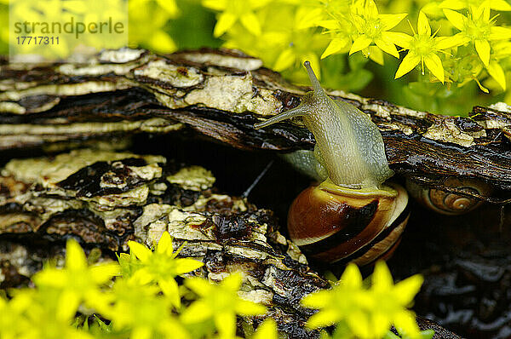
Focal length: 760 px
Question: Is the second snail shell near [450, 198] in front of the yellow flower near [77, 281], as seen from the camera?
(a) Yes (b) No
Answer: (b)

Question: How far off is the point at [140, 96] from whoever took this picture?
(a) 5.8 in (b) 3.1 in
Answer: (a)

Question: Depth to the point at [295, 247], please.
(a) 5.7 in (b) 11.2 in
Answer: (a)

